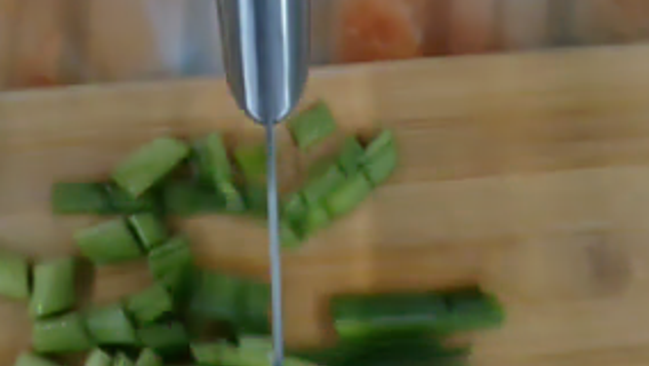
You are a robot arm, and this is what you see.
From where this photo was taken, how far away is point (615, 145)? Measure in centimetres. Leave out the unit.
33.0
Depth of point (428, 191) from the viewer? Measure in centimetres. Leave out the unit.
32.8
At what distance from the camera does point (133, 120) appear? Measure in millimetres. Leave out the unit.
323
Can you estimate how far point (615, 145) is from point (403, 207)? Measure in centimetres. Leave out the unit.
7.0
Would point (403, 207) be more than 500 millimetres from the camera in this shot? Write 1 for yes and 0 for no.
0
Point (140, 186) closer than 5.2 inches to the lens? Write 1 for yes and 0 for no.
0
